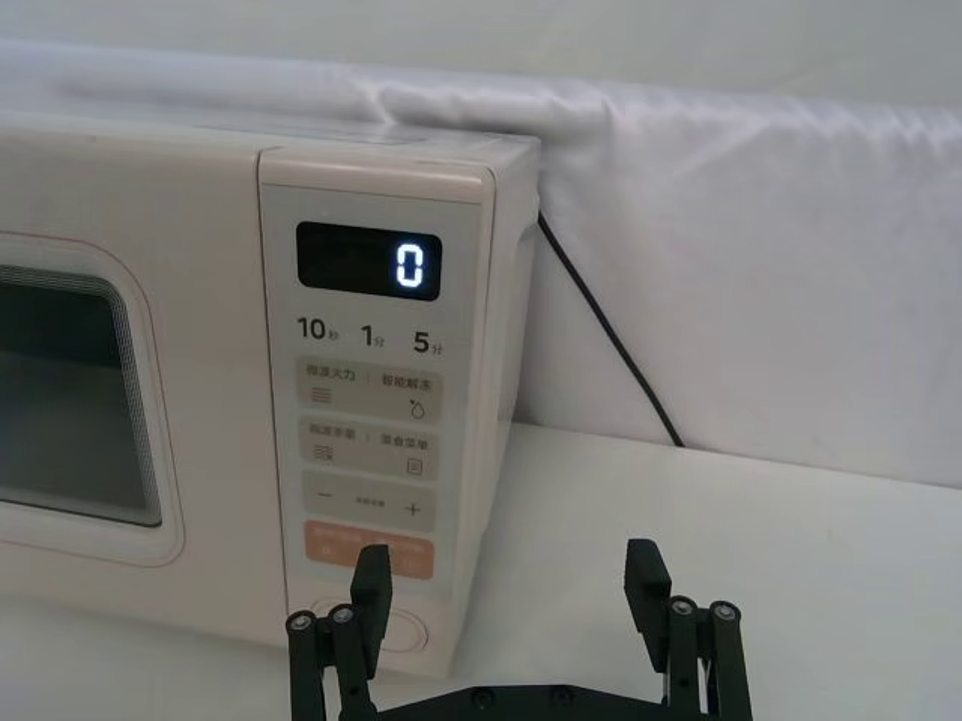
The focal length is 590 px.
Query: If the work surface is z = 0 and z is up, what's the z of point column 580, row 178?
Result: 0.229 m
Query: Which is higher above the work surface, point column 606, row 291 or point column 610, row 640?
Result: Point column 606, row 291
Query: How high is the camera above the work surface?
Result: 0.278 m
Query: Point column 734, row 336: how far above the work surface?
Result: 0.116 m
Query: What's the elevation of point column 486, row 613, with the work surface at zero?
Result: 0.000 m
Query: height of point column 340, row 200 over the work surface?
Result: 0.243 m
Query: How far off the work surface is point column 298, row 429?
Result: 0.148 m
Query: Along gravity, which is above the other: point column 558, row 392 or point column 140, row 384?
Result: Point column 140, row 384
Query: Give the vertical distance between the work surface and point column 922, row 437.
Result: 0.050 m
